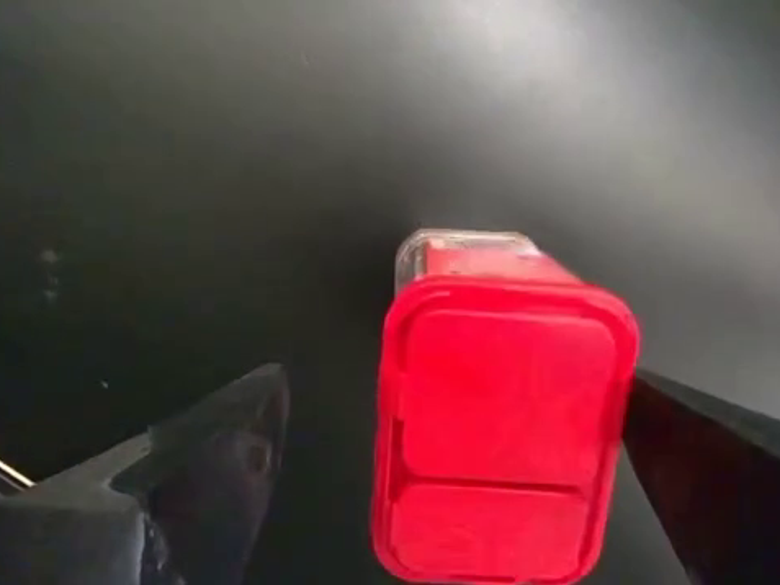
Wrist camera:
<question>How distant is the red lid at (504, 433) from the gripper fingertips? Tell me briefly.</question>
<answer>The distance from the fingertips to the red lid at (504, 433) is 1.7 centimetres.</answer>
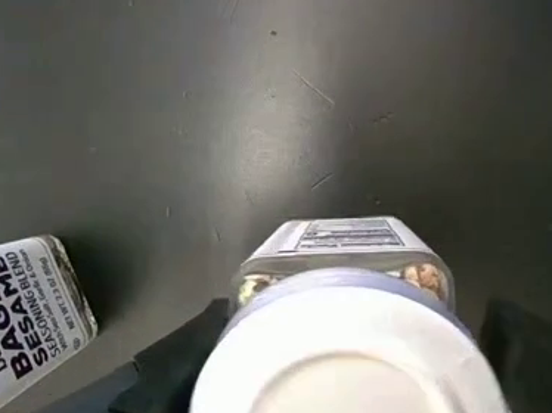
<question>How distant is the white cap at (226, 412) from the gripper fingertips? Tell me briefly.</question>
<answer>The distance from the fingertips to the white cap at (226, 412) is 4.8 centimetres.</answer>
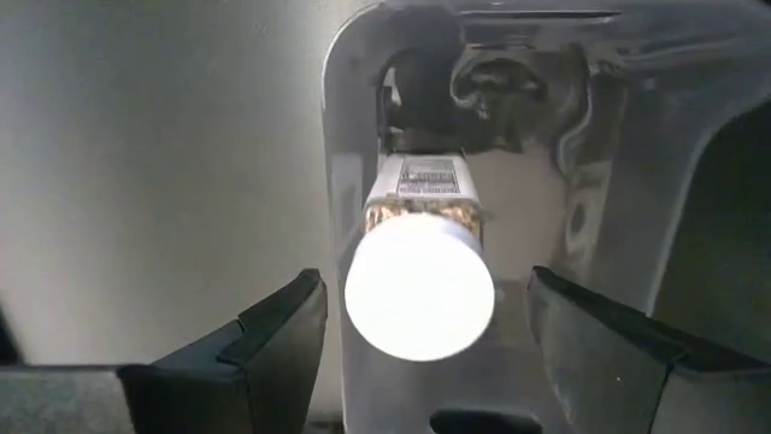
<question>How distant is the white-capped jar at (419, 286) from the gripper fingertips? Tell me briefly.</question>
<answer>The distance from the fingertips to the white-capped jar at (419, 286) is 0.8 centimetres.</answer>
